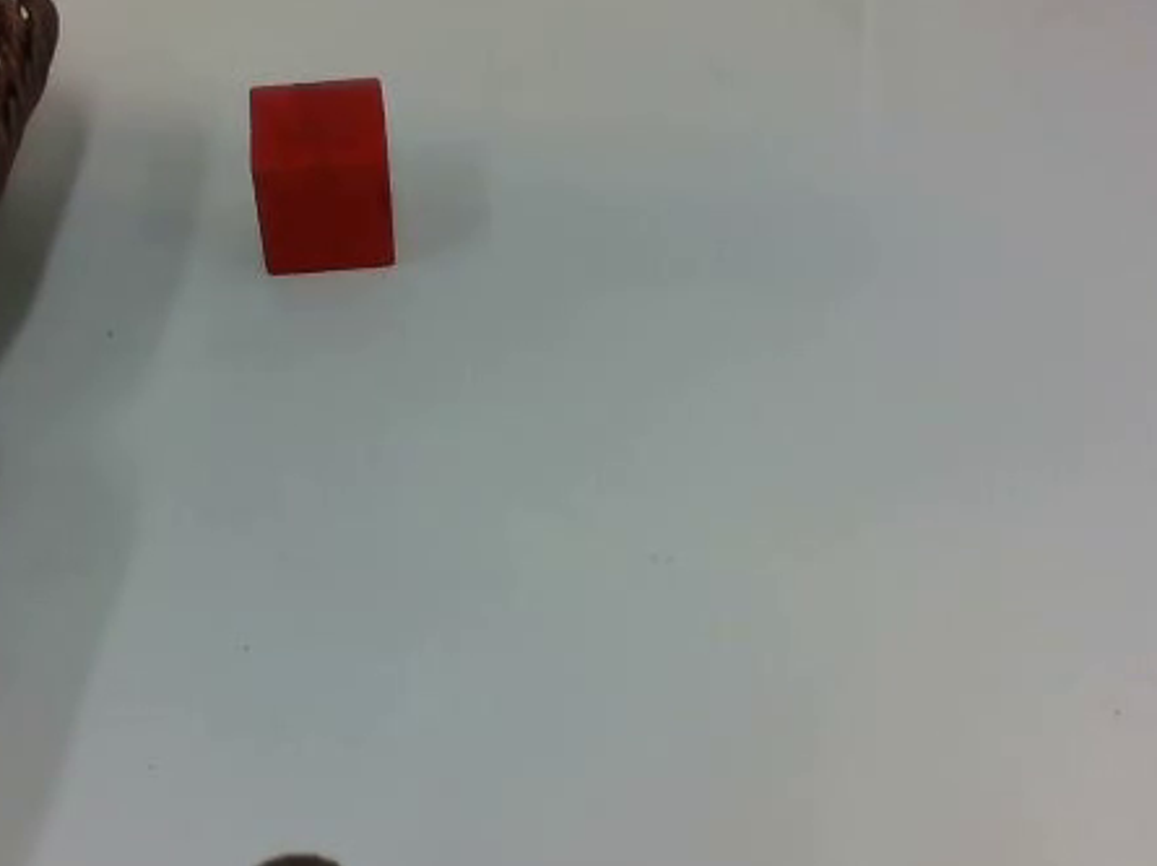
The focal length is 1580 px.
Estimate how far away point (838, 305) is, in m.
0.56
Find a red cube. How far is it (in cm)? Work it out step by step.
Location: (318, 133)
Edges: (314, 85), (328, 269)
Span in the image = sqrt((328 - 314)**2 + (269 - 85)**2) = 185 px
True span ~ 6.6 cm
Depth = focal length * true span / span in the image = 1580 * 6.6 / 185 = 56.4 cm
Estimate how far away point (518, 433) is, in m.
0.53
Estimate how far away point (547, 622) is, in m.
0.48
